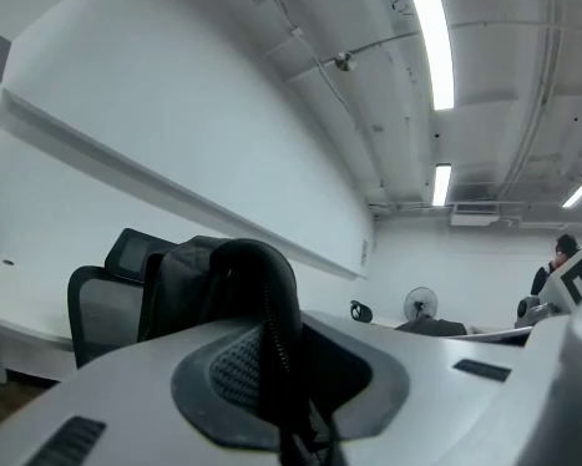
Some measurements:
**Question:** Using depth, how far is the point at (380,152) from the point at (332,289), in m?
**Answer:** About 2.220 meters apart.

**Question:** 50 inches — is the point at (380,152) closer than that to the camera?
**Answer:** No

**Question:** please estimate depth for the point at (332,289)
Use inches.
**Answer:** About 112.5 inches from the camera.

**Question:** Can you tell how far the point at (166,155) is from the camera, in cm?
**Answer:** 83.3 centimeters from the camera.

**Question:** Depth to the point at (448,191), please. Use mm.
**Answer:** Around 2281 millimeters.

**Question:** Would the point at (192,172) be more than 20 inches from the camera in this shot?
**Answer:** Yes

